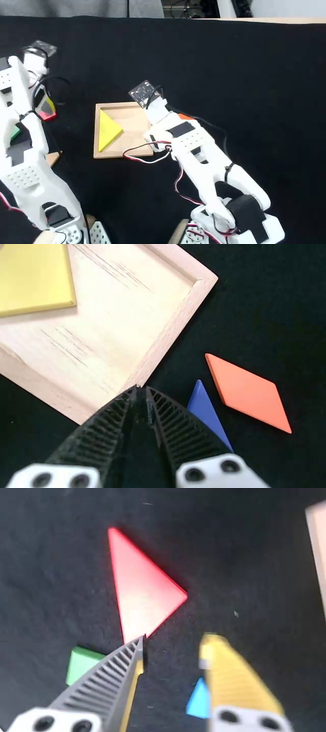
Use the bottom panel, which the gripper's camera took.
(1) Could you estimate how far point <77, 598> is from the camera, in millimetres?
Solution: 168 mm.
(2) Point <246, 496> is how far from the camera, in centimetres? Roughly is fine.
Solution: 14 cm.
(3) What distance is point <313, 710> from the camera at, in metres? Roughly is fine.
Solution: 0.19 m.
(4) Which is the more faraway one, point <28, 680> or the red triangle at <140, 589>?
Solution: Point <28, 680>.
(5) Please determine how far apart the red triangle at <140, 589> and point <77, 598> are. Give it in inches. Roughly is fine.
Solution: 2 in.
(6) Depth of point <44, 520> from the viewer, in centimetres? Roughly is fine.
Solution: 15 cm.
